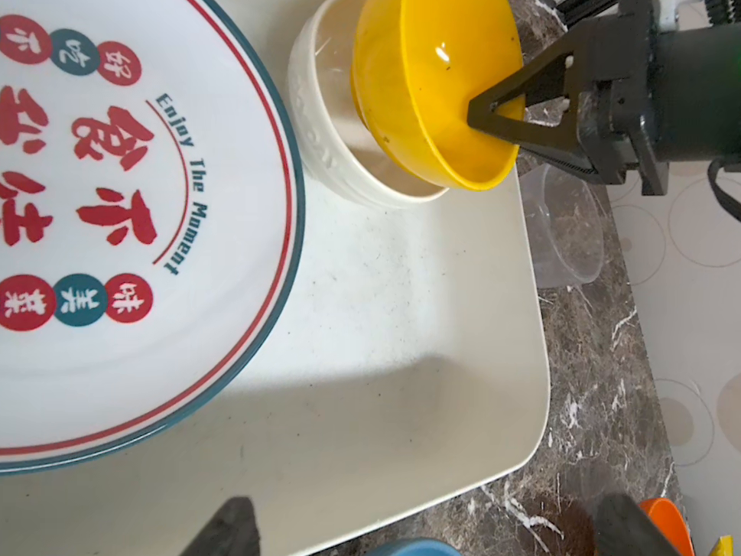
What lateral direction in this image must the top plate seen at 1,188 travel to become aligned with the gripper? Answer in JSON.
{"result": "right"}

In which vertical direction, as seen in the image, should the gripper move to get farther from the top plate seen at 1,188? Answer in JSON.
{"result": "down"}

